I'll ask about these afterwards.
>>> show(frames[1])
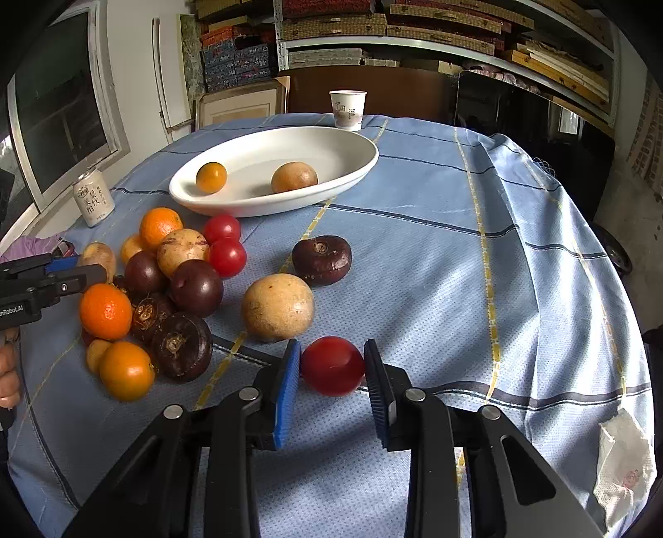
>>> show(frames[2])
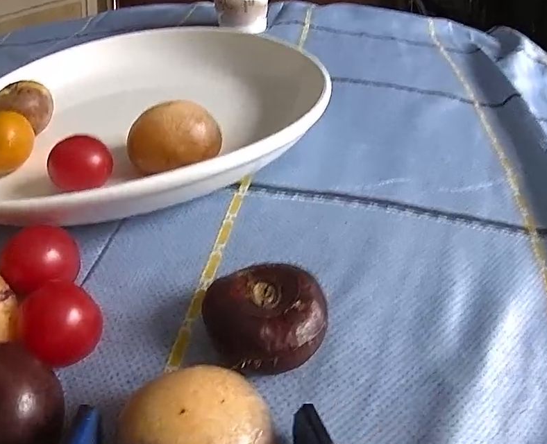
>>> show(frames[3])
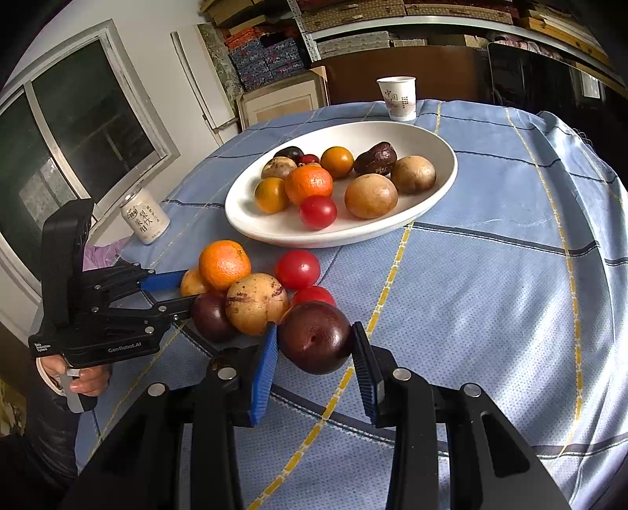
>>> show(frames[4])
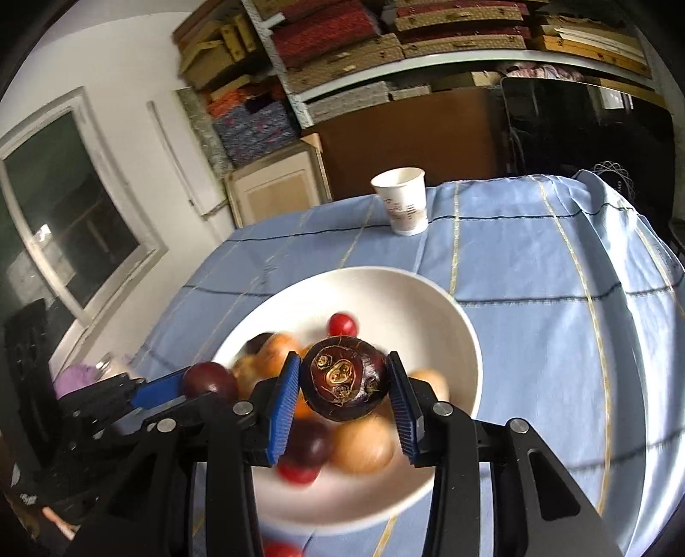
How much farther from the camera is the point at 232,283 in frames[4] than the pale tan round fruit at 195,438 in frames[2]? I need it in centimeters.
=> 35.6 centimeters.
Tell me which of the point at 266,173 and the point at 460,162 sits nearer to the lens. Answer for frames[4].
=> The point at 460,162.
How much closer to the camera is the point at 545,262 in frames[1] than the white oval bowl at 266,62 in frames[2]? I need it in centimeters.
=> 11.7 centimeters.
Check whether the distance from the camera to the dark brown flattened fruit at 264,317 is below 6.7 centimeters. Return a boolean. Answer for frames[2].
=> False
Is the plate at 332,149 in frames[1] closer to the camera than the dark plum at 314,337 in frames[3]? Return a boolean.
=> False
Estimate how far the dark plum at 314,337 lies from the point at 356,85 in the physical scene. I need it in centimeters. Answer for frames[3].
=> About 133.8 centimeters.
